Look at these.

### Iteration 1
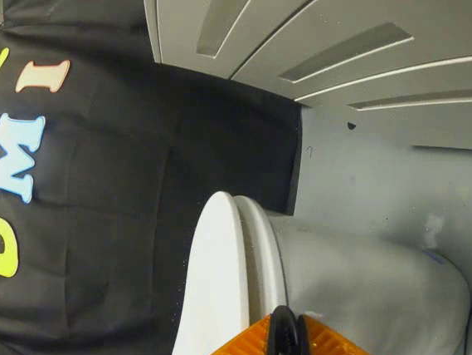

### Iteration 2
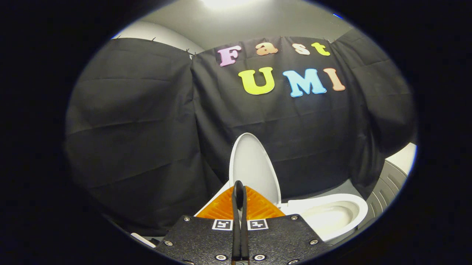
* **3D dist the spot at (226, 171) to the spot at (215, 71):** 112.7 centimetres.
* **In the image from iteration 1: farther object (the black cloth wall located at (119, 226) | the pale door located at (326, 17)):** The black cloth wall.
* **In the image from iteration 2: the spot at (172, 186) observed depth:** 72.5 centimetres.
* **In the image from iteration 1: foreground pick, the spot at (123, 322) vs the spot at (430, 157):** The spot at (430, 157).
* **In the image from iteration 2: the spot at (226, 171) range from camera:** 109.9 centimetres.
